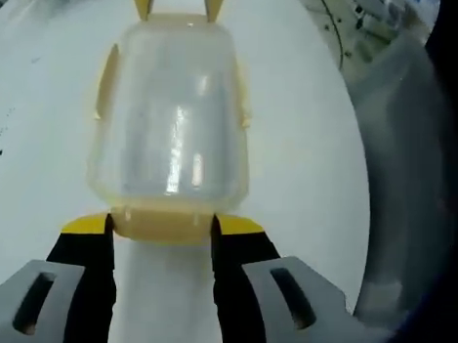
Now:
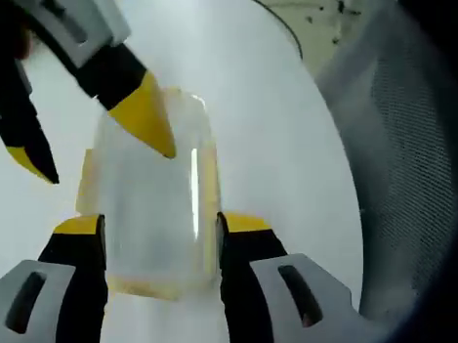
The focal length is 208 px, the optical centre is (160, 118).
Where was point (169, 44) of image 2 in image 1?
[223, 18]
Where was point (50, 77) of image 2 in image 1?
[91, 26]
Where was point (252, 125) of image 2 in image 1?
[297, 105]
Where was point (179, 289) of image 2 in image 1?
hidden
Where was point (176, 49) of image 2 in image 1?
[230, 24]
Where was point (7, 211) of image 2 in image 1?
[30, 160]
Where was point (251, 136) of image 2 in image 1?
[296, 113]
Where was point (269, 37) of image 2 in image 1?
[309, 36]
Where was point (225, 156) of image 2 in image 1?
[276, 126]
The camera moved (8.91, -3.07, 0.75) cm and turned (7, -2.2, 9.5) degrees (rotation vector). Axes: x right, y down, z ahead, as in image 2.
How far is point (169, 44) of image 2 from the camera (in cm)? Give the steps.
Same point in image 1: (223, 18)
Lens distortion: too large to triangulate
Depth ≈ 36.4 cm
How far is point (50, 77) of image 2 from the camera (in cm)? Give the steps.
Same point in image 1: (91, 26)
Lens distortion: too large to triangulate
Depth ≈ 41.8 cm
